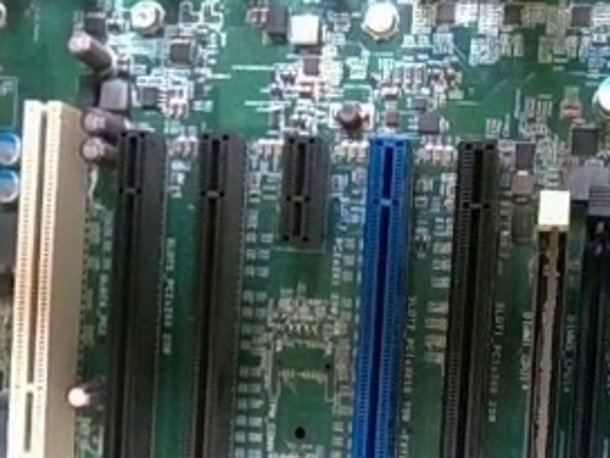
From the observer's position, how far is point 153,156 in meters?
0.22

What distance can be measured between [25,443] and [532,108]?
143mm

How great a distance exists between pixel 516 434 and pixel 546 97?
0.259ft

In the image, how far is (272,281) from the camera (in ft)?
0.72

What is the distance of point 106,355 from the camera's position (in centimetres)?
22.5

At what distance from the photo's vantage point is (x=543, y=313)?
192 mm

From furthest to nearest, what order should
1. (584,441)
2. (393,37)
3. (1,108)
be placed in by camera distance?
1. (1,108)
2. (393,37)
3. (584,441)

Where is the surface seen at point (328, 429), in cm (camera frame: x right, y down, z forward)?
(0.6, 4.8, 21.0)

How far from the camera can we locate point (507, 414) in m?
0.20

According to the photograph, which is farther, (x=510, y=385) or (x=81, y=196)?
(x=81, y=196)

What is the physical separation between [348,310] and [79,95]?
86 millimetres

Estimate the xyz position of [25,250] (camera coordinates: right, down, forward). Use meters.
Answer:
(-0.064, 0.006, 0.218)

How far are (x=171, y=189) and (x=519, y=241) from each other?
3.38 inches

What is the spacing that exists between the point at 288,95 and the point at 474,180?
0.05 meters

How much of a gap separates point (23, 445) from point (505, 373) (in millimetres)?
115

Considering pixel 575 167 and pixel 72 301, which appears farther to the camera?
pixel 72 301

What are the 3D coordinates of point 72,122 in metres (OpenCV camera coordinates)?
(-0.054, -0.024, 0.224)

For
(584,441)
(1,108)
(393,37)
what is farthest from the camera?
(1,108)

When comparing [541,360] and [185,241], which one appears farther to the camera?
[185,241]

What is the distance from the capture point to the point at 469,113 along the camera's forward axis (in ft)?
0.69

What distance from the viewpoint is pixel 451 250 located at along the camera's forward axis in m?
0.20

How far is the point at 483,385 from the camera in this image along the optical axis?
19.8 cm

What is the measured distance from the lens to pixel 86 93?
9.26 inches
